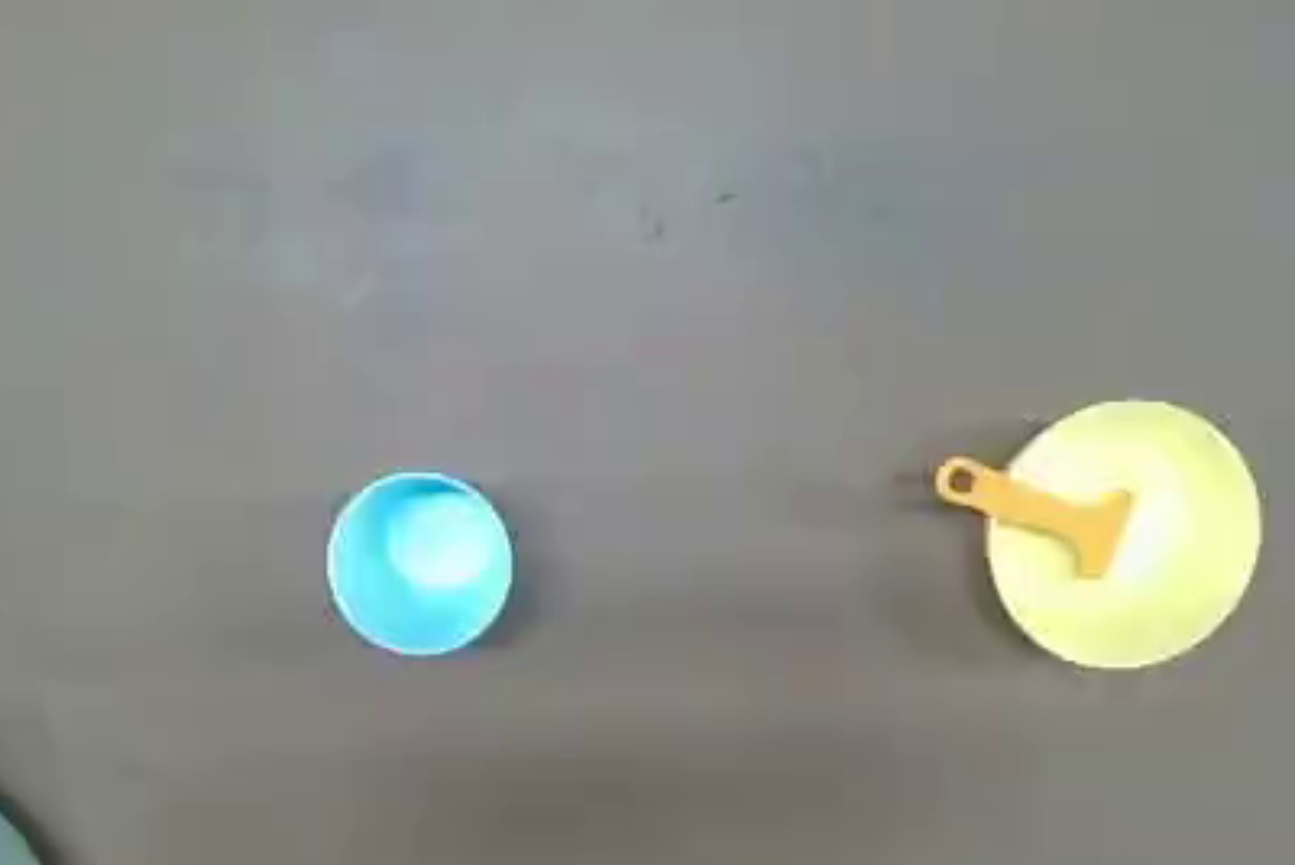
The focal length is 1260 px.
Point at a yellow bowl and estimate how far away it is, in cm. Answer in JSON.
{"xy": [1176, 562], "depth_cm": 57.9}
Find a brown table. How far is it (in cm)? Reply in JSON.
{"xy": [564, 30], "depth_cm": 56.3}
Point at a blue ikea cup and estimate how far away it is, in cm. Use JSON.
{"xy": [425, 562], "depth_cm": 59.6}
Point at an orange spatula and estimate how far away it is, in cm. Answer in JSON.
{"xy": [1040, 507], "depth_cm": 55.8}
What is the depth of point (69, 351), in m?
0.59
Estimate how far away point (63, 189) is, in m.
0.58
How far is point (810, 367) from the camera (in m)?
0.58
